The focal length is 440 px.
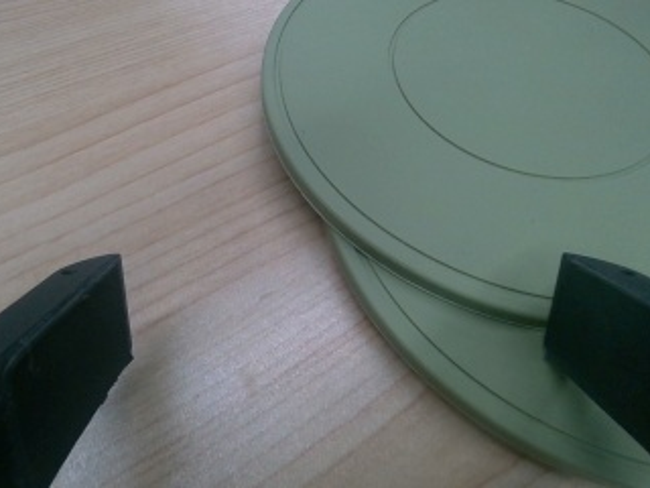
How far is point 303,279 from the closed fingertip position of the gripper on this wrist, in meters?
0.007

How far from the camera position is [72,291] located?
6.8 centimetres

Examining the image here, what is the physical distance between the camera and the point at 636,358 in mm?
73

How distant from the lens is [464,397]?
0.10 metres

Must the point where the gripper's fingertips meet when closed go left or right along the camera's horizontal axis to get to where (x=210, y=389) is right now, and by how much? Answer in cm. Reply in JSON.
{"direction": "left", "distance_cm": 2.7}

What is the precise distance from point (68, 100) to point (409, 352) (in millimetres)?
133

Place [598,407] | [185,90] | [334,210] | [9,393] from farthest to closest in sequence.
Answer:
1. [185,90]
2. [334,210]
3. [598,407]
4. [9,393]

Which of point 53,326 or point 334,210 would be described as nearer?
point 53,326

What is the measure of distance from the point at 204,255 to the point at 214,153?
0.04 m

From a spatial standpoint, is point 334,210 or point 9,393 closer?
point 9,393

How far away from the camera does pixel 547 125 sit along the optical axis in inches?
4.83

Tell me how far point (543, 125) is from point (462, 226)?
40 millimetres

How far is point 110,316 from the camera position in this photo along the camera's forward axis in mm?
76

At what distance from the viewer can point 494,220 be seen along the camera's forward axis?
0.10 metres

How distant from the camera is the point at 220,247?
11.9 centimetres

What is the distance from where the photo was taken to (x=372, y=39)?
13.7 centimetres

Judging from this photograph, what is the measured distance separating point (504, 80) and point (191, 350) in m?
0.12

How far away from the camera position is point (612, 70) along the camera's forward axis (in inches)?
5.57

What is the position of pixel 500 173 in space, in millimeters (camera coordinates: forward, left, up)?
(110, -42, 17)

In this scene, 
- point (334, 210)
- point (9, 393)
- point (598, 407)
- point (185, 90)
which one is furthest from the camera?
point (185, 90)

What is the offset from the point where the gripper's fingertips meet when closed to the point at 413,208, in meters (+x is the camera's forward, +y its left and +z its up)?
(0.001, -0.022, 0.017)

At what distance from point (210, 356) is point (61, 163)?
0.08 meters

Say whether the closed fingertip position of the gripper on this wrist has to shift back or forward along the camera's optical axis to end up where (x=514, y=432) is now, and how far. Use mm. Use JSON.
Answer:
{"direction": "back", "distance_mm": 18}

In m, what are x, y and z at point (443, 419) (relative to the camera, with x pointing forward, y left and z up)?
(0.104, -0.027, -0.040)

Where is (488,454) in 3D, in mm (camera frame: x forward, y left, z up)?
(101, -36, -47)

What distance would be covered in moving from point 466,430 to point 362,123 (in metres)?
0.08
